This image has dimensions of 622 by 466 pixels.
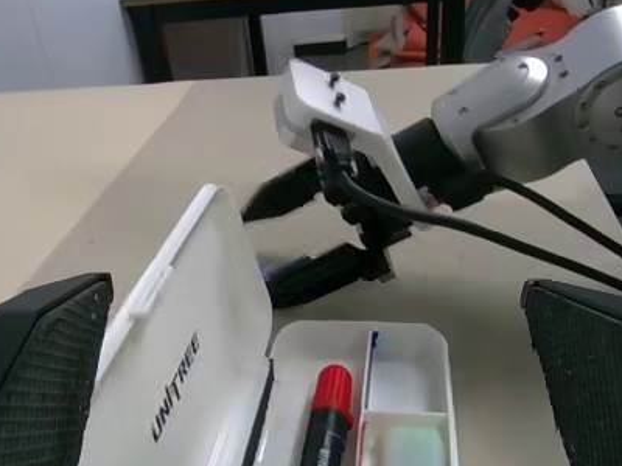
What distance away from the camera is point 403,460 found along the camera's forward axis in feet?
0.825

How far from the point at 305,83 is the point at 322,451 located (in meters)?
0.170

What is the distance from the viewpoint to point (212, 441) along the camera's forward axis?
0.834ft

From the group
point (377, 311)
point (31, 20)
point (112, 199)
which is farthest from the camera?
point (31, 20)

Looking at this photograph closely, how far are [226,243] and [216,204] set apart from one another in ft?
0.070

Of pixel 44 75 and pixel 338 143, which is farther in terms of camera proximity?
pixel 44 75

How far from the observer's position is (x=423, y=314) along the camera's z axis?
34.2 cm

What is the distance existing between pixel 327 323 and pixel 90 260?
201 millimetres

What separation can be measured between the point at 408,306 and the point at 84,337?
0.277m

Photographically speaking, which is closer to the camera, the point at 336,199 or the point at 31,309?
the point at 31,309

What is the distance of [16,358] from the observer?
2.57 inches

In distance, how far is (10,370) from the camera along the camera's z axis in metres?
0.064

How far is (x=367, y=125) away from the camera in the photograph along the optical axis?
0.297 meters

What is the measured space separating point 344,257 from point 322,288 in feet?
0.072

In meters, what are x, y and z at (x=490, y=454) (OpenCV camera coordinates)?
(0.076, 0.094, 0.259)

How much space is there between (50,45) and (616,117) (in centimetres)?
90.0

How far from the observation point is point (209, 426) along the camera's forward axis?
0.252m

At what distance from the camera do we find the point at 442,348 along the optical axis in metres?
0.300

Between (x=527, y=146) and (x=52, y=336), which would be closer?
(x=52, y=336)

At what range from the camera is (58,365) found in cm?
7.6

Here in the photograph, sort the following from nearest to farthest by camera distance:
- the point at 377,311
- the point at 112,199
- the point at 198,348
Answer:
the point at 198,348 < the point at 377,311 < the point at 112,199

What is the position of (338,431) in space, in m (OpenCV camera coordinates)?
(0.011, 0.084, 0.258)

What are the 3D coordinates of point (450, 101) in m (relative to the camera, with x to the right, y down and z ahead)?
(0.070, -0.066, 0.319)
